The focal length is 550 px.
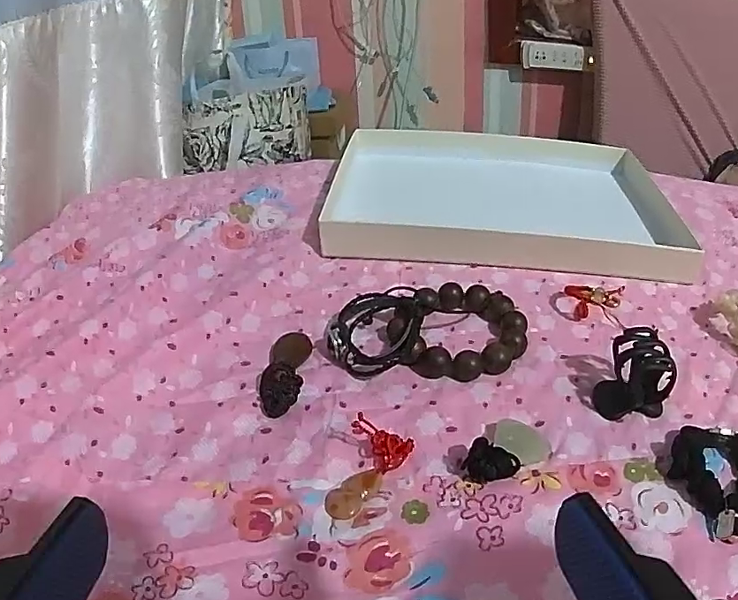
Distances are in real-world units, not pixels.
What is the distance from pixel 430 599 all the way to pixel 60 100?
633 millimetres

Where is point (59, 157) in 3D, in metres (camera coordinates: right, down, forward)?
(-0.371, -0.182, 0.574)

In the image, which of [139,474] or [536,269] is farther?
[536,269]

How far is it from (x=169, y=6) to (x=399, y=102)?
68.2 cm

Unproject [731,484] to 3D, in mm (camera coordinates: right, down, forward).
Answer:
(209, 98, 248)

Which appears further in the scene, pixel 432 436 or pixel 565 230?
pixel 565 230

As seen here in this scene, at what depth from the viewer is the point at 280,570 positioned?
0.731 ft

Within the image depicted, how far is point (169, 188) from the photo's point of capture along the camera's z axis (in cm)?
59.5

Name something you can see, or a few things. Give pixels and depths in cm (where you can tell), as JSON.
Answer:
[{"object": "red-knot amber pendant", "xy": [369, 481], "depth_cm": 26.4}, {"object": "dark carved pendant", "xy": [285, 374], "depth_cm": 31.4}, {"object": "empty white tray", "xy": [506, 249], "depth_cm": 42.5}, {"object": "black scrunchie", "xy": [715, 462], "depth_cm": 26.1}, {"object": "pale jade pendant", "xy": [514, 446], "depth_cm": 27.5}, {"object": "brown bead bracelet", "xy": [474, 326]}]

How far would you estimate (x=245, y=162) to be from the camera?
2.740 ft

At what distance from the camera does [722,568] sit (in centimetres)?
20.4

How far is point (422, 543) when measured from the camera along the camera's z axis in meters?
0.235

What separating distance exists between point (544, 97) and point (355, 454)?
114.4cm

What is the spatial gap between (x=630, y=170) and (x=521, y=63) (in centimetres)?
66.1

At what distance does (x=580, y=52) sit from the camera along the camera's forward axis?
1.066 metres

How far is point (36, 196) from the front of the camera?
1.759ft

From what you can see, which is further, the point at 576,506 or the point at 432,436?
the point at 432,436

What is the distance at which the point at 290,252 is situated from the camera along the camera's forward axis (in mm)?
450
